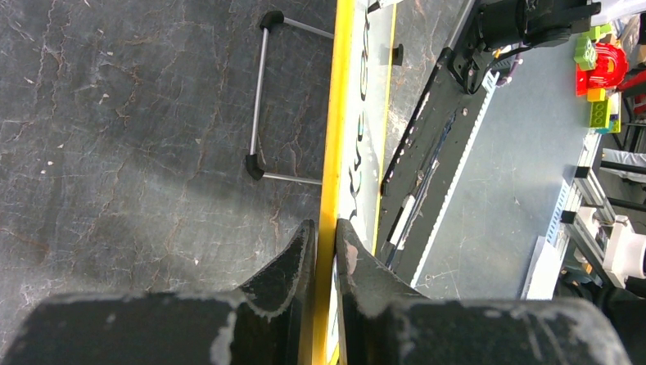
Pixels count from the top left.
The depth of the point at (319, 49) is 37 cm.
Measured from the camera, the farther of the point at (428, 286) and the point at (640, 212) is the point at (640, 212).
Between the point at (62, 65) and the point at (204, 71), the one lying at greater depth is the point at (204, 71).
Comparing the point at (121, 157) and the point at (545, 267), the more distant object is the point at (545, 267).
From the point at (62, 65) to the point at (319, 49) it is 22 cm.
